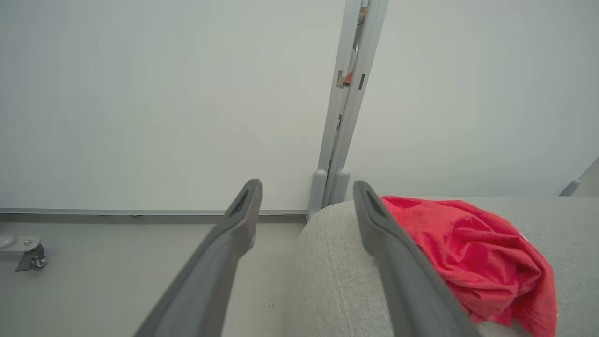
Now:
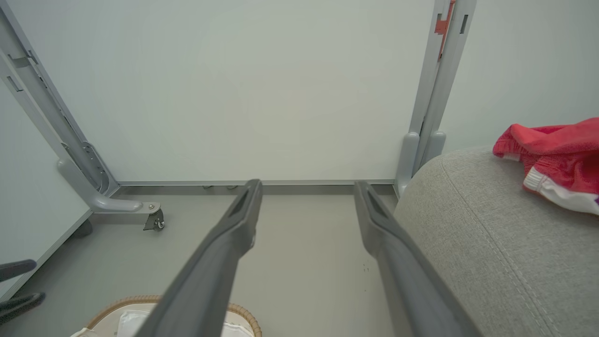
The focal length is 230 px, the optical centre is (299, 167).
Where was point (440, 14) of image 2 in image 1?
[340, 71]
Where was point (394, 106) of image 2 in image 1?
[303, 146]
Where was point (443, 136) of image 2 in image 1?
[348, 175]
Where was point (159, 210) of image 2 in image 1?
[38, 246]
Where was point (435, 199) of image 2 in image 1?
[313, 257]
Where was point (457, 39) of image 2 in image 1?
[356, 93]
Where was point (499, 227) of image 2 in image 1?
[350, 297]
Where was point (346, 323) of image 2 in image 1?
out of view
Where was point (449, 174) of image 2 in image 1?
[327, 232]
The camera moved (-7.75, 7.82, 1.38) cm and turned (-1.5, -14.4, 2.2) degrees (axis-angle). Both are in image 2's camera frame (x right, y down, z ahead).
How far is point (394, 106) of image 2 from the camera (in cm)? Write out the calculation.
In image 1: (303, 146)
Lens distortion: small
With the camera's turn undone = (303, 146) rotated by (1.5, 14.4, -2.2) degrees = (361, 138)
Disparity in x = 361 - 394 = -33 px
Pixels from centre = 361 - 299 = 62 px
Depth = (focal length * move right - pixels from centre * move ahead) / disparity = (230 * (-7.75) - 62 * 1.38) / (-33) = (-1782.5 - 85.56) / (-33) = -1868.06 / (-33) = 56.6 cm
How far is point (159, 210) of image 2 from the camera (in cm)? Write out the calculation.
In image 1: (38, 246)
Lens distortion: too large to triangulate
Depth by eye ≈ 68.1 cm
